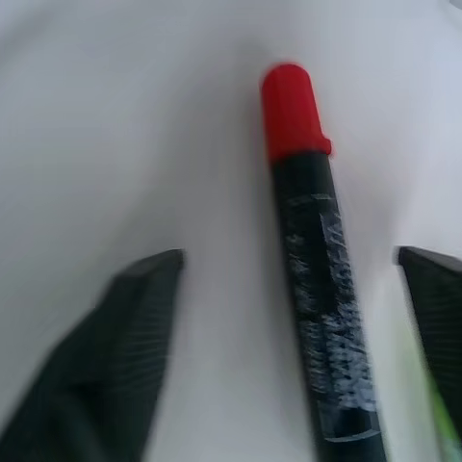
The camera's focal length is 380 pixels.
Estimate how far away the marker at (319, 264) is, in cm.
9.7
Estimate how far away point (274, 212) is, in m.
0.11
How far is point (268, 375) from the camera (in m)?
0.10
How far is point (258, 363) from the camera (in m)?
0.10
